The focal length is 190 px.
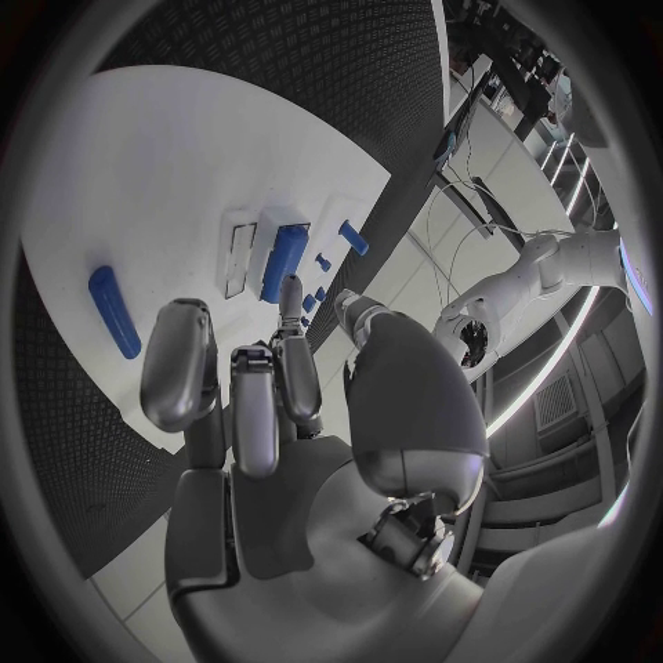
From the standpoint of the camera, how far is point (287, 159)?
10.9cm

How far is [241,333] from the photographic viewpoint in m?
0.204

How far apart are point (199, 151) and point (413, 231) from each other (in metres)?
1.625

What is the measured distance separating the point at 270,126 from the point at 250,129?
0.044 feet

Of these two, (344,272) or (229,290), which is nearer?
(229,290)

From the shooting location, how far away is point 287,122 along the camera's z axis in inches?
3.47

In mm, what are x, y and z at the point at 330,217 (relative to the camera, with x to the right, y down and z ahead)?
(3, -108, 209)

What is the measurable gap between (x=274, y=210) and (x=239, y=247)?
0.040 m

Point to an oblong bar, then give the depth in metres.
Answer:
(285, 260), 0.146 metres

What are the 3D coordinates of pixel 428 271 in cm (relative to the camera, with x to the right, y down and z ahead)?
(86.4, -39.7, 143.7)

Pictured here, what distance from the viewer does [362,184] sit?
21.5 centimetres

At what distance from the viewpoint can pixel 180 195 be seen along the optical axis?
6.8cm

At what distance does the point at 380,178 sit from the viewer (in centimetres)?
24.5

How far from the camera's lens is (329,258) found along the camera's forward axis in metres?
0.298

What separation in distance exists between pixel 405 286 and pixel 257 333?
1600 mm

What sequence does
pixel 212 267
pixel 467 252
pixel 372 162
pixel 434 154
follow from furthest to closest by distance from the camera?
1. pixel 467 252
2. pixel 434 154
3. pixel 372 162
4. pixel 212 267

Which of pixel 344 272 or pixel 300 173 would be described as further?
pixel 344 272

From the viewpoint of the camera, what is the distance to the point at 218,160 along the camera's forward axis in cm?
7.4
